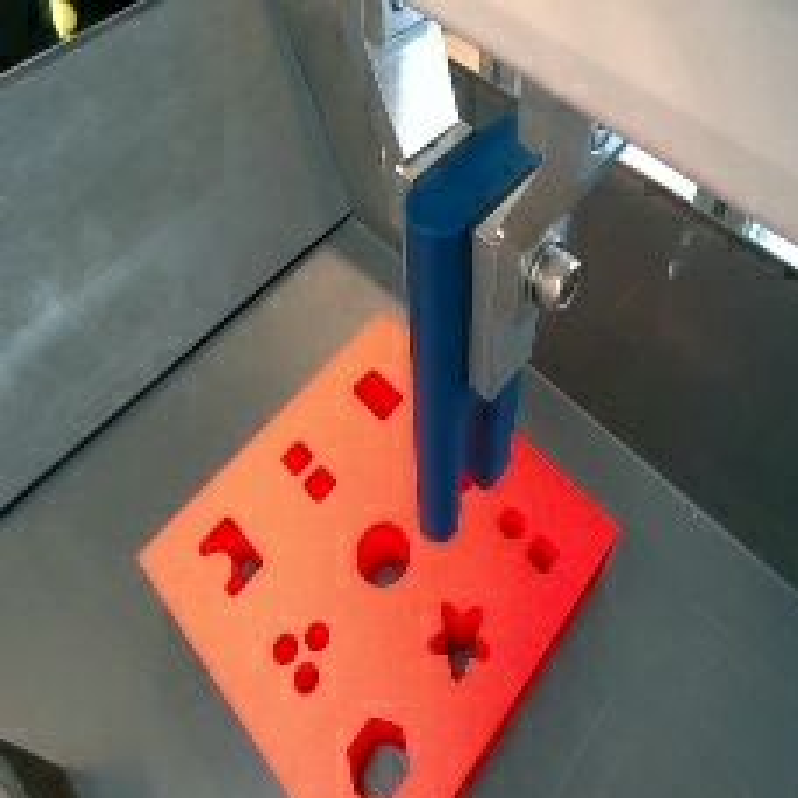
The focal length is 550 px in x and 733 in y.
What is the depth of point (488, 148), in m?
0.126
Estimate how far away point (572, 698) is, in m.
0.366
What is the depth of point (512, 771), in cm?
34.7
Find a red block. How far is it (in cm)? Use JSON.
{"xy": [302, 575], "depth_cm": 35.2}
